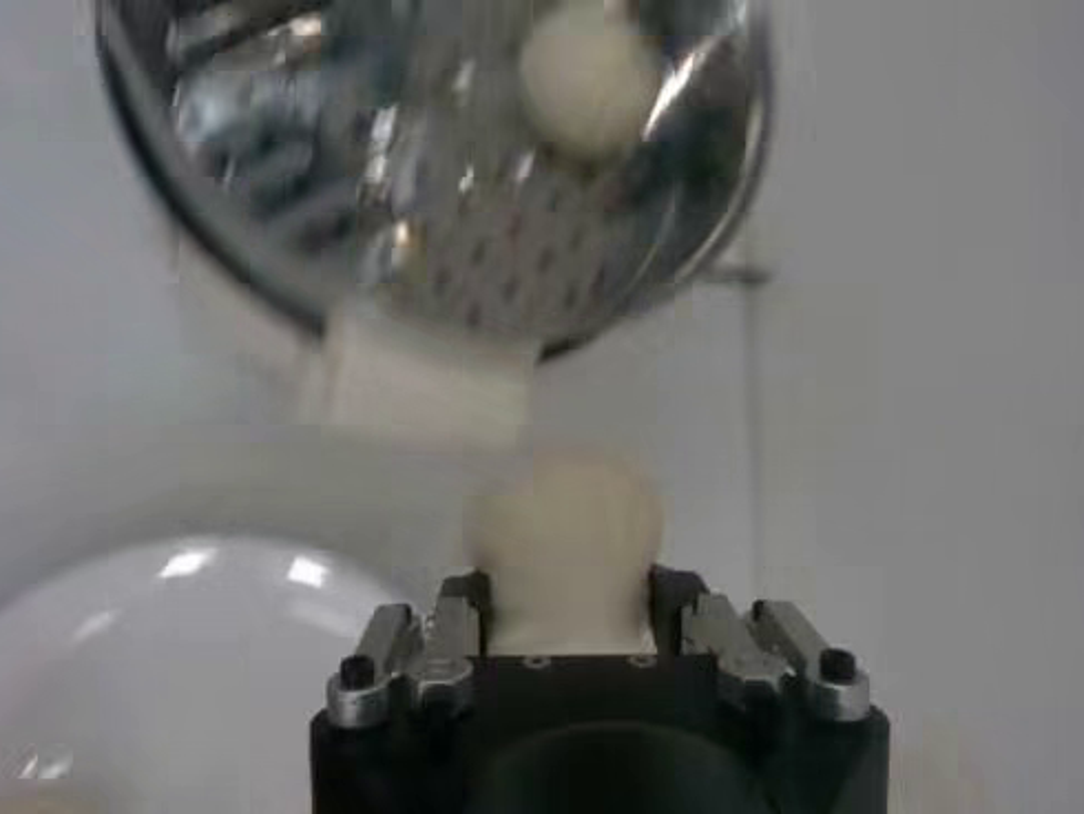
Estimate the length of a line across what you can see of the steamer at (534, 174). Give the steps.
Real span ~ 26.0 cm
Edges: (151, 174), (757, 174)
Apparent span = 757 - 151 = 606 px
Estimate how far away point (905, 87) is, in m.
0.494
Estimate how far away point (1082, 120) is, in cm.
39.0
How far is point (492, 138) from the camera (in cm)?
36.7
